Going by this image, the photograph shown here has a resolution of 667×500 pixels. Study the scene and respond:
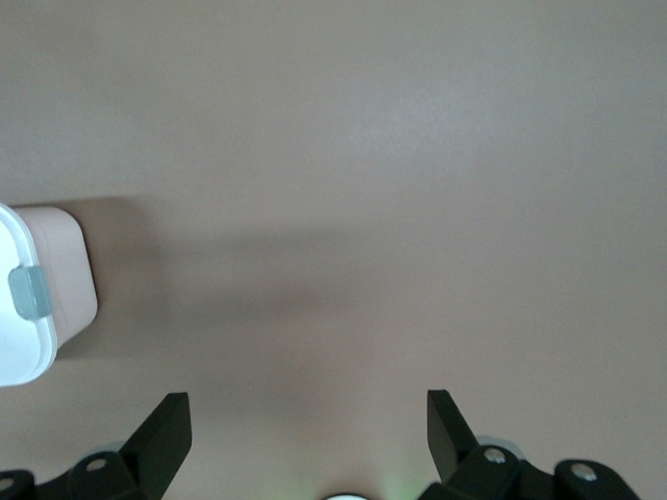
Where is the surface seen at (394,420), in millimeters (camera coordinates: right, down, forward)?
(96, 277, 658)

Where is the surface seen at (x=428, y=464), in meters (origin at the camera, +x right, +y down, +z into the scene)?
(0.155, 0.356, 0.671)

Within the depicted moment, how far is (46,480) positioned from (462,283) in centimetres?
80.9

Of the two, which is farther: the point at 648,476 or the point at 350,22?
the point at 648,476

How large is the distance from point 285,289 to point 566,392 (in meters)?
0.472

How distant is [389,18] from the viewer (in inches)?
21.03

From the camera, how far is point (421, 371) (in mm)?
638

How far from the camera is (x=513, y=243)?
0.588 metres

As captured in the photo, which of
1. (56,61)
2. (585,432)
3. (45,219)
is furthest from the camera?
(585,432)

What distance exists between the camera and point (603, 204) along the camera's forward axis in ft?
1.865

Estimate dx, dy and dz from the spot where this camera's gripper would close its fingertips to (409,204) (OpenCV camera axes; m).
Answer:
(0.116, -0.128, 0.421)

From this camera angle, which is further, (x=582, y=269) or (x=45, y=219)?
(x=582, y=269)

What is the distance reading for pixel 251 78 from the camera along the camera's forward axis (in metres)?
0.561

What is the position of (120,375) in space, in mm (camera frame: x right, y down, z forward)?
(-362, 208, 671)

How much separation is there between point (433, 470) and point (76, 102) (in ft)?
2.632

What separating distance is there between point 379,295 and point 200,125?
36.3 centimetres

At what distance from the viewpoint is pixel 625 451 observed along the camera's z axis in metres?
0.646

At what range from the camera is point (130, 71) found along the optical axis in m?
0.568

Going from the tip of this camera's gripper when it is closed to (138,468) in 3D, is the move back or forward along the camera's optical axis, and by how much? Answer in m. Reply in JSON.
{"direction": "back", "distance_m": 0.050}

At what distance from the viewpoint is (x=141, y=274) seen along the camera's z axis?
2.070 feet

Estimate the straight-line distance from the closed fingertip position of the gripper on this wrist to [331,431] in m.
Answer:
0.560

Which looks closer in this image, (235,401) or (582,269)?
(582,269)

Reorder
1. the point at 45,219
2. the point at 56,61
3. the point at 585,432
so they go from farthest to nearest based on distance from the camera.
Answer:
the point at 585,432, the point at 56,61, the point at 45,219

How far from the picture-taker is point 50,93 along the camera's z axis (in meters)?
0.580

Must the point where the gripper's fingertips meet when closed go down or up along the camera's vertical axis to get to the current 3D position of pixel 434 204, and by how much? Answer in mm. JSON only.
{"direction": "up", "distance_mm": 128}

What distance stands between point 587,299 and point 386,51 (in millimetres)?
464

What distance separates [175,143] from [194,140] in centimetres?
2.9
